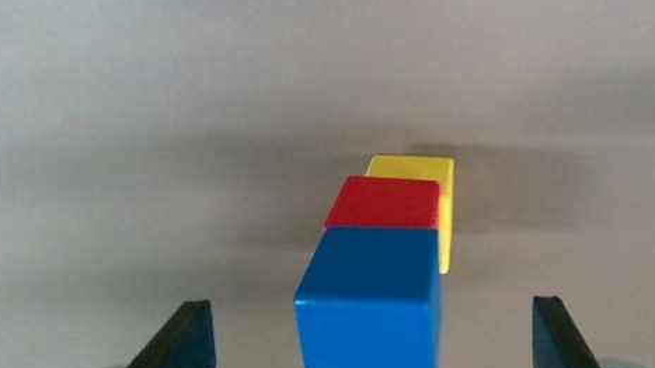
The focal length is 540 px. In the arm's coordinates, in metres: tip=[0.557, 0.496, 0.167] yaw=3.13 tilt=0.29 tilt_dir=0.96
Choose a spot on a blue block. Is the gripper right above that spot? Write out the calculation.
Blue block: pixel (372, 318)
Going straight down, the gripper lands at: (434, 112)
Offset right in the image ≈ -0.006 m
Offset up in the image ≈ -0.023 m
Image right, in the arm's axes = (cos(yaw), sin(yaw)) = (cos(3.13), sin(3.13)) = (-1.000, 0.012)
Image up, in the arm's axes = (-sin(yaw), cos(yaw)) = (-0.012, -1.000)
Move = offset right × image right + offset up × image up = -0.006 × (-1.000, 0.012) + (-0.023) × (-0.012, -1.000) = (0.006, 0.023) m
Goal = tip + move = (0.557, 0.496) + (0.006, 0.023) = (0.563, 0.519) m
Distance to move = √(0.006² + 0.023²) = 0.024 m
Lined up (within 0.02 m)? 0.024 ≥ 0.02, so no
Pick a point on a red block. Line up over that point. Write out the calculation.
Red block: pixel (385, 202)
Going straight down, the gripper lands at: (434, 112)
Offset right in the image ≈ -0.015 m
Offset up in the image ≈ -0.018 m
Image right, in the arm's axes = (cos(yaw), sin(yaw)) = (cos(3.13), sin(3.13)) = (-1.000, 0.012)
Image up, in the arm's axes = (-sin(yaw), cos(yaw)) = (-0.012, -1.000)
Move = offset right × image right + offset up × image up = -0.015 × (-1.000, 0.012) + (-0.018) × (-0.012, -1.000) = (0.015, 0.018) m
Goal = tip + move = (0.557, 0.496) + (0.015, 0.018) = (0.572, 0.514) m
Distance to move = √(0.015² + 0.018²) = 0.023 m
Lined up to begin with (within 0.02 m)? 0.023 ≥ 0.02, so no
